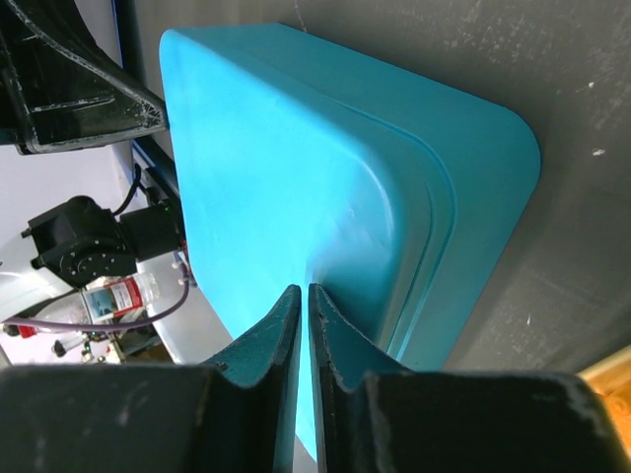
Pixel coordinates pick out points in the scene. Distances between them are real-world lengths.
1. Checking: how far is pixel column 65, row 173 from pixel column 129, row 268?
36.0 cm
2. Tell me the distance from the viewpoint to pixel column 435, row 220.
10.5 cm
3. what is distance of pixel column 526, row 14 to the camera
12.3 cm
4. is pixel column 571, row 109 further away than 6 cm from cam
Yes
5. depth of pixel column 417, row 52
15.8 cm
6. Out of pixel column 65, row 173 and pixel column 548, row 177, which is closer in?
Pixel column 548, row 177
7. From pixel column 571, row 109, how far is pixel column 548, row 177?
2.3 cm
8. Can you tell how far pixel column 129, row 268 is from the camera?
44.2 cm
